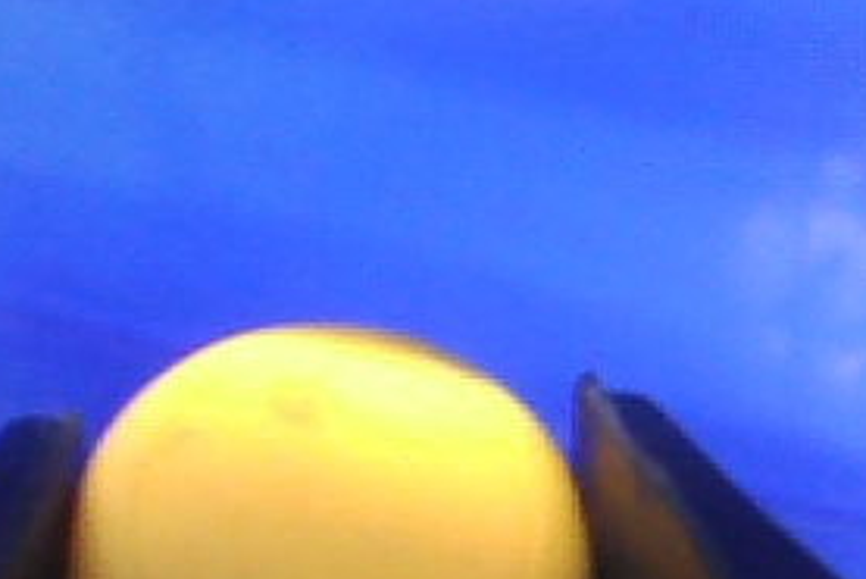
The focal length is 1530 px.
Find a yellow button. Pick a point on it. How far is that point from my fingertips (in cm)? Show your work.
Where the fingertips would meet: at (329, 523), depth ≈ 11.7 cm
Yellow button: at (336, 564), depth ≈ 8.7 cm
Forward = object depth - fingertip depth = 8.7 - 11.7 = -3.0 cm
Right of the fingertips ≈ 0.0 cm
Down from the fingertips ≈ -0.6 cm
Total distance = sqrt(forward^2 + right^2 + down^2) = sqrt((-3.0)^2 + 0.0^2 + (-0.6)^2) = 3.1 cm
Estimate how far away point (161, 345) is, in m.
0.205
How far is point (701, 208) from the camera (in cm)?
13.0
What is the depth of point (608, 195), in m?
0.132
